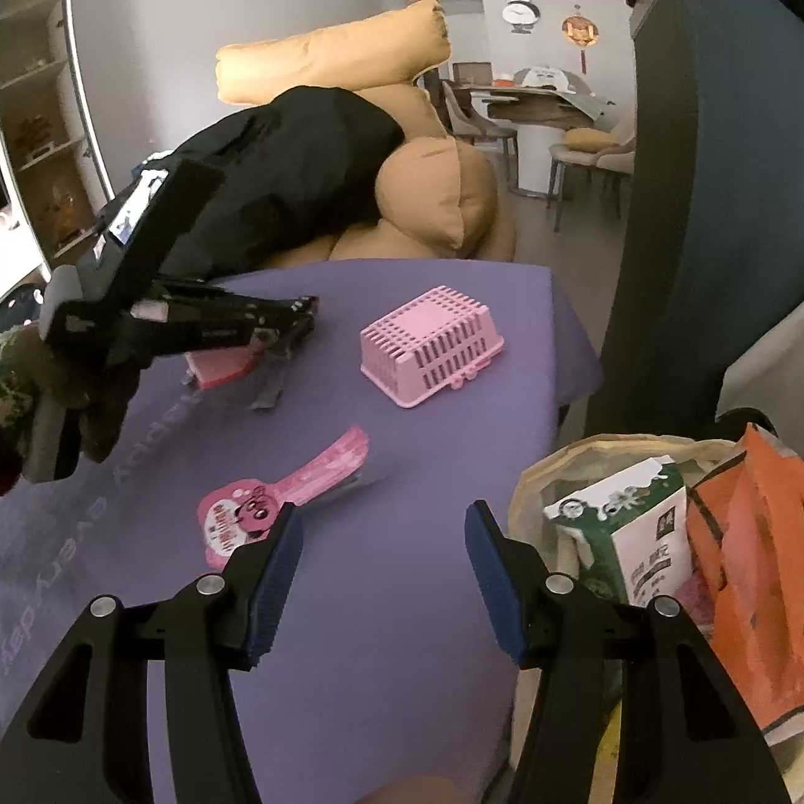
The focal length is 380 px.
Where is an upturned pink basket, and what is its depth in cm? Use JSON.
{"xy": [433, 347], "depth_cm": 21.5}
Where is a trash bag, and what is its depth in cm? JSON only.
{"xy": [532, 489], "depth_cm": 15.3}
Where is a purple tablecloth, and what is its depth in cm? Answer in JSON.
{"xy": [383, 619], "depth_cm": 14.2}
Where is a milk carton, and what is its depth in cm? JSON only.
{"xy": [631, 532], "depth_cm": 12.9}
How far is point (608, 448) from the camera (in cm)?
16.3
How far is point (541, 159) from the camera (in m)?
1.972
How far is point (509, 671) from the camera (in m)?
0.116
